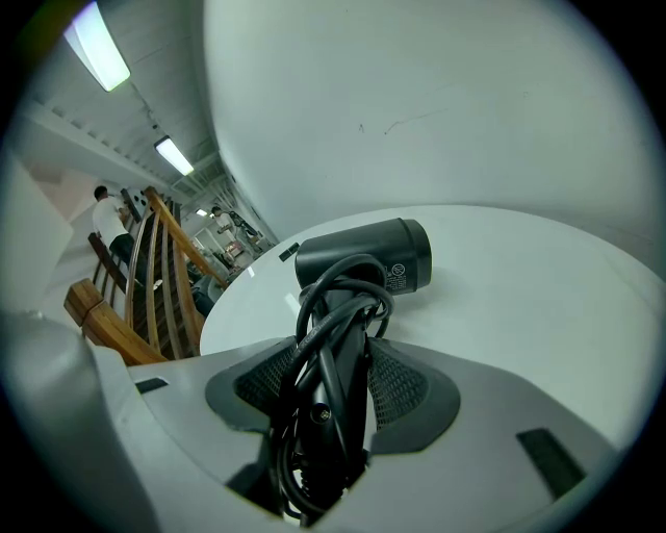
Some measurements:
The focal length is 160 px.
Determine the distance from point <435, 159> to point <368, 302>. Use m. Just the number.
0.306
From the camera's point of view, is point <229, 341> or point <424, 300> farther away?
point <229, 341>
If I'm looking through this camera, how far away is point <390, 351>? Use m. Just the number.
0.083
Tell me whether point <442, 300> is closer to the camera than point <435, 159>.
Yes
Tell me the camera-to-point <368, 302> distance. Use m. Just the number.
0.104
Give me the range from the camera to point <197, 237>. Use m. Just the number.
3.241
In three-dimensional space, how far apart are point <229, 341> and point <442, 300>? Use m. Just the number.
0.374
